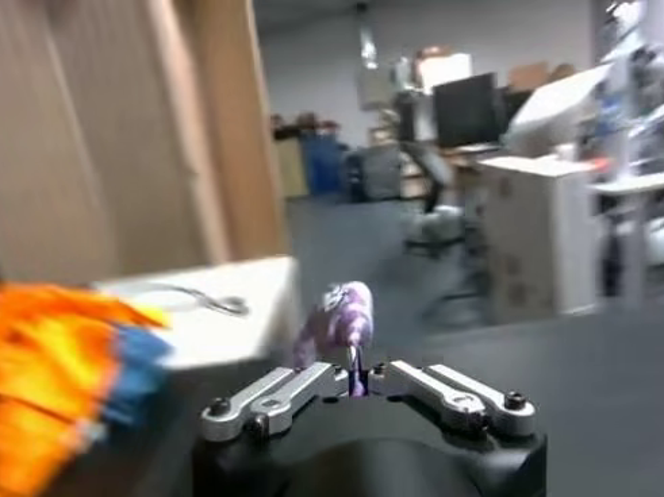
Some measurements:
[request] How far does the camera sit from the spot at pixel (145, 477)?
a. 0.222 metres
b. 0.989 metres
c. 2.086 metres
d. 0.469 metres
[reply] d
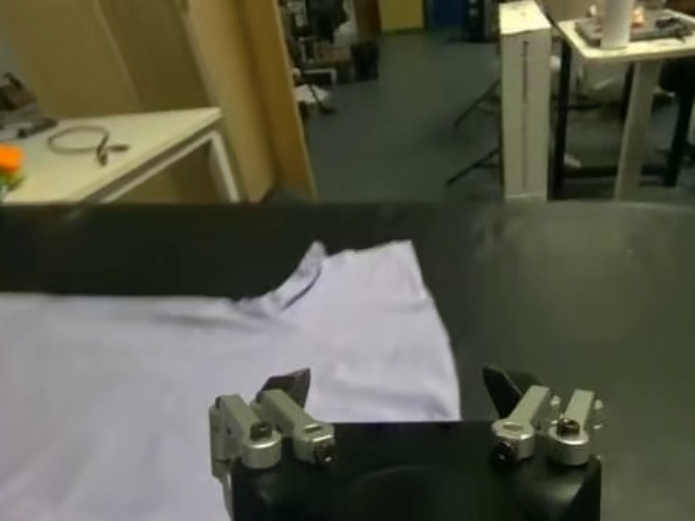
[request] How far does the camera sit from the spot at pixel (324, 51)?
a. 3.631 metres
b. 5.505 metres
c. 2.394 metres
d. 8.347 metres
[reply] b
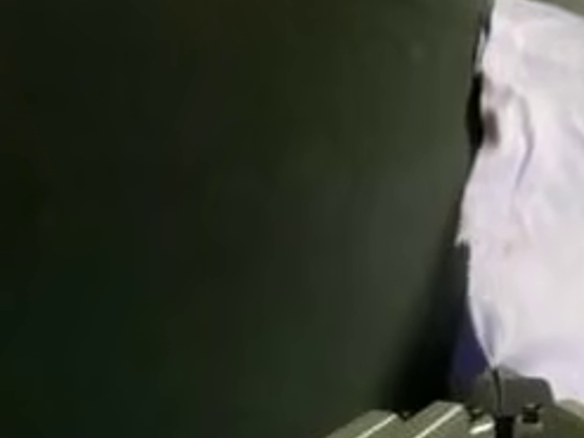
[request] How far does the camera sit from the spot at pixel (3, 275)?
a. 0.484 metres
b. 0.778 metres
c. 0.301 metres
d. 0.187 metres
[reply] c
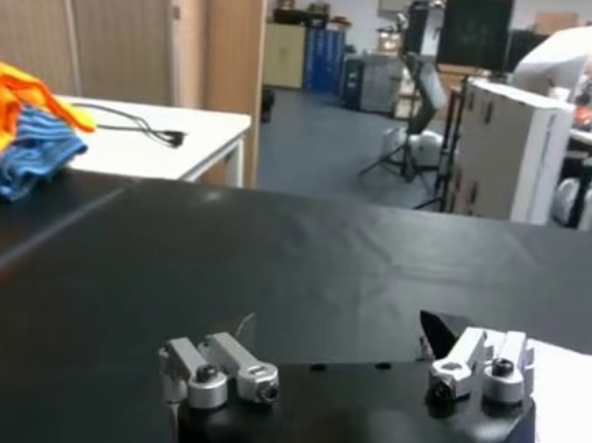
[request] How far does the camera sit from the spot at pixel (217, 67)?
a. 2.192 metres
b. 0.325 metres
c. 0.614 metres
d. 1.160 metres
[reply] a
